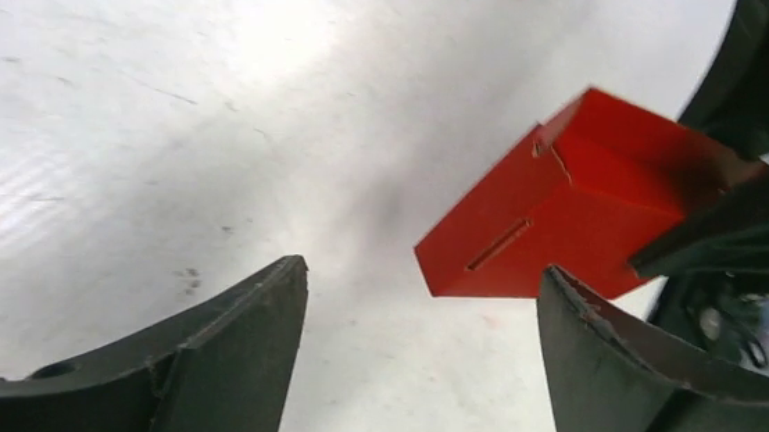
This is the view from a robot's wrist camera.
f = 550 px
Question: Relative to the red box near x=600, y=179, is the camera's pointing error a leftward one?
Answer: yes

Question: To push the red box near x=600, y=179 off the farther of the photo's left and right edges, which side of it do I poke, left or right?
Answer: right

